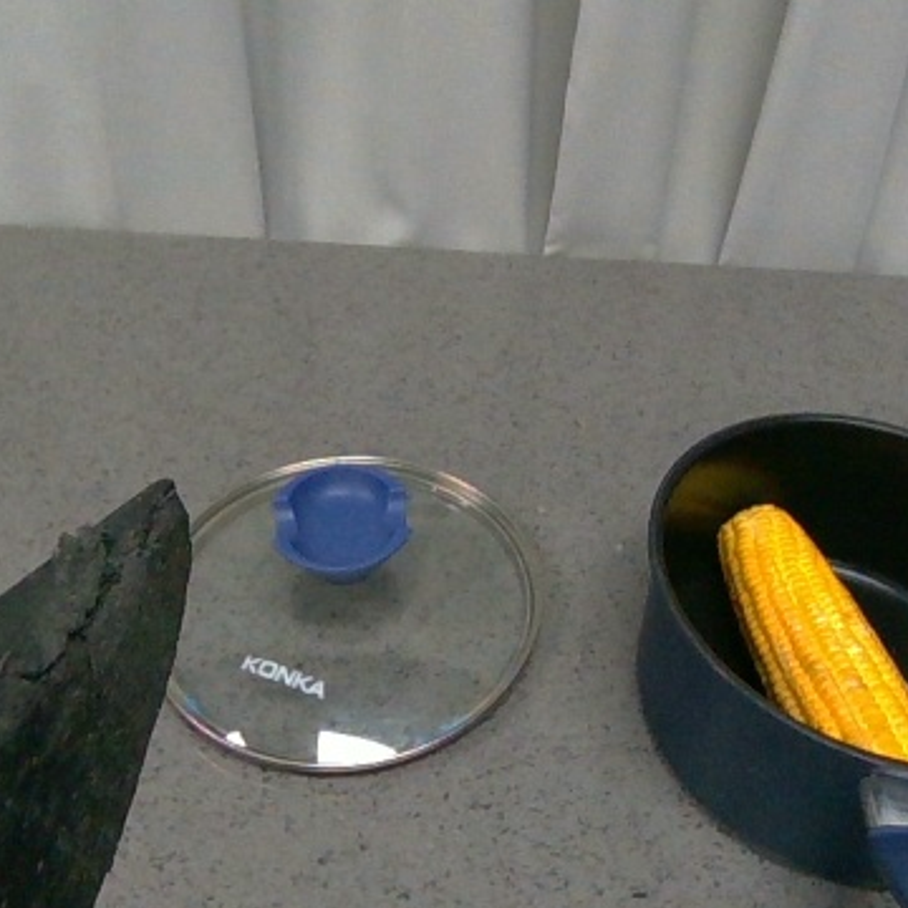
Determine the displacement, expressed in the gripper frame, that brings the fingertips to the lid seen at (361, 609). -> 74 millimetres to the left / 258 millimetres down / 245 millimetres forward
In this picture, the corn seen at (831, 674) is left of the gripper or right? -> right
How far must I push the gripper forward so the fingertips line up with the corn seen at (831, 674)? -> about 169 millimetres
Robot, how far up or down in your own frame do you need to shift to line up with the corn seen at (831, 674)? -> 215 millimetres down
